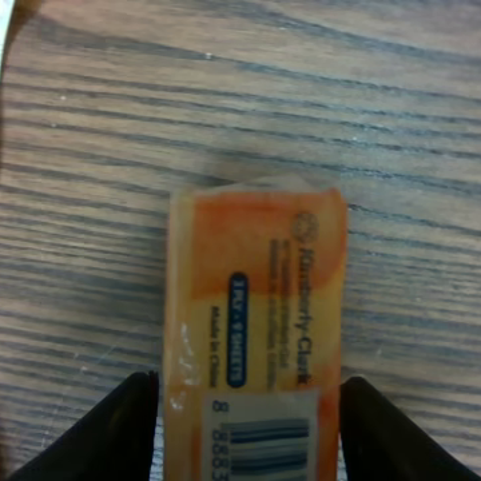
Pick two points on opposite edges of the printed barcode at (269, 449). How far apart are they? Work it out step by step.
True span ≈ 1.3 cm
Opposite edges: (230, 449), (306, 449)
Span in the image = 306 - 230 = 76 px
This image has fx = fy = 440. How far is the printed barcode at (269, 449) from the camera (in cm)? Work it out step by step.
Distance = focal length × true span / span in the image = 440 × 1.3 / 76 = 7.5 cm
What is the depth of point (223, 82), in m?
0.108
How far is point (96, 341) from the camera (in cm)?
11.1
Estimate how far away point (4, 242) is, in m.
0.112
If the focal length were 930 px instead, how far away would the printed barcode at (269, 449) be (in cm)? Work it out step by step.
Distance = focal length × true span / span in the image = 930 × 1.3 / 76 = 15.9 cm
